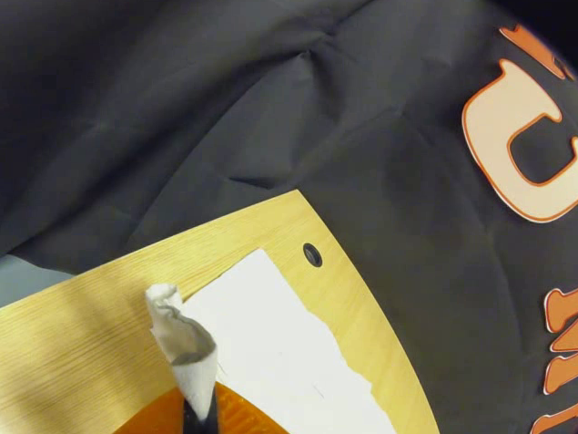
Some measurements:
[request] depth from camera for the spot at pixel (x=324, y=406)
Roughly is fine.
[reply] Roughly 33 cm.
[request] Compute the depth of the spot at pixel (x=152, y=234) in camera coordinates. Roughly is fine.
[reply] Roughly 66 cm.
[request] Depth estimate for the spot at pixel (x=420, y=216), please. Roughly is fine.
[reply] Roughly 57 cm.
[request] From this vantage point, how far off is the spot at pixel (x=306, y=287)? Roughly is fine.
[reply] Roughly 48 cm.
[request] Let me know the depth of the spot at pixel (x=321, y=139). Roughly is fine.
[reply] Roughly 59 cm.
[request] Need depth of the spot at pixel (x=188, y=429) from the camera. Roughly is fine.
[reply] Roughly 7 cm.
